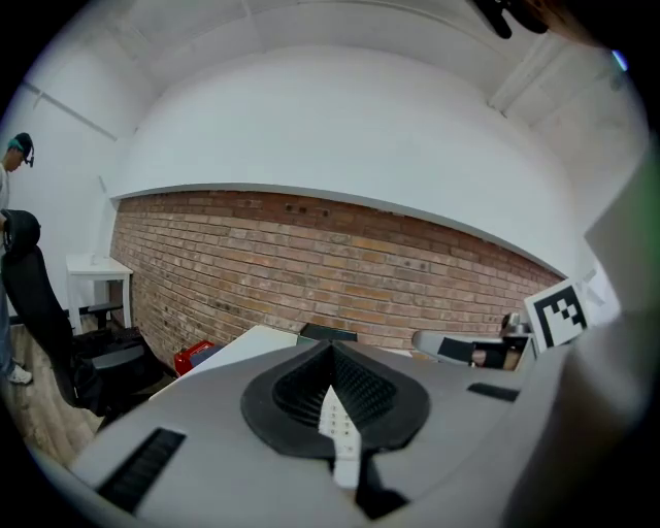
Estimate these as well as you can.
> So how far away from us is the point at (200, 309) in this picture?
about 0.764 meters
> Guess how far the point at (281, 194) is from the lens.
about 0.776 meters
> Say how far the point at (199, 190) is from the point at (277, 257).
about 0.698 meters
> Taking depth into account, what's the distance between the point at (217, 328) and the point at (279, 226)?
about 0.696 meters
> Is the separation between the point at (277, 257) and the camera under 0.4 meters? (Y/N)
N
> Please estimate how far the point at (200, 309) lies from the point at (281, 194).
about 0.832 meters
